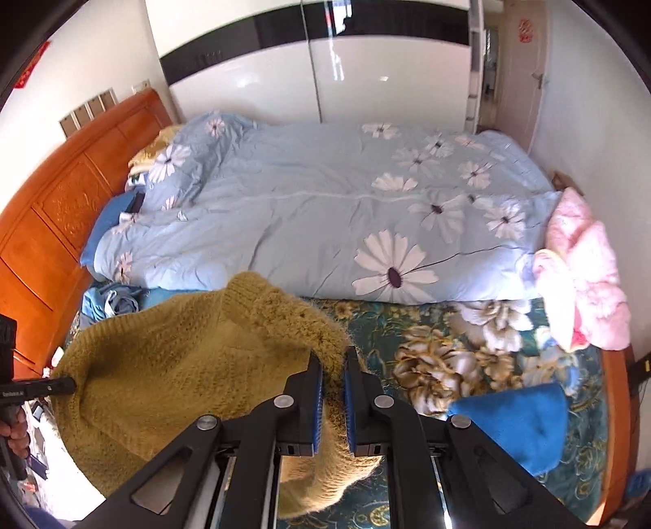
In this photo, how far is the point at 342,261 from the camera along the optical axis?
52.9cm

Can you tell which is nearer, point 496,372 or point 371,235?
point 496,372

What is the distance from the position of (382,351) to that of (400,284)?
0.471 ft

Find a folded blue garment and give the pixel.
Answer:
[517,419]

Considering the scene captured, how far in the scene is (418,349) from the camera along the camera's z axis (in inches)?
17.58

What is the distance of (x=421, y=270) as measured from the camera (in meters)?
0.50

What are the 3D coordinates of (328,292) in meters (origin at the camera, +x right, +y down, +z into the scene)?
(0.000, 0.018, 0.527)

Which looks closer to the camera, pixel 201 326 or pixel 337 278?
pixel 201 326

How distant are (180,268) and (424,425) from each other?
68.9cm

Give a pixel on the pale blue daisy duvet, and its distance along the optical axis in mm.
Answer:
[346, 203], 609 mm

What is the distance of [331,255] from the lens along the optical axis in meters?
0.54

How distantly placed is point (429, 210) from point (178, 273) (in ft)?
2.23

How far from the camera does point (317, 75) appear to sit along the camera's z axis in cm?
87.7

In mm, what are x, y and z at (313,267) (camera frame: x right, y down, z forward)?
(-32, -34, 536)

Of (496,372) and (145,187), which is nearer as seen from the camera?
(496,372)

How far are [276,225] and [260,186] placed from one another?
0.697 ft

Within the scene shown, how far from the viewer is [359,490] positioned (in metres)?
0.31

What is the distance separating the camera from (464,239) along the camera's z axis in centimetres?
50.5

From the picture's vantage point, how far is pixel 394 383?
41.7cm
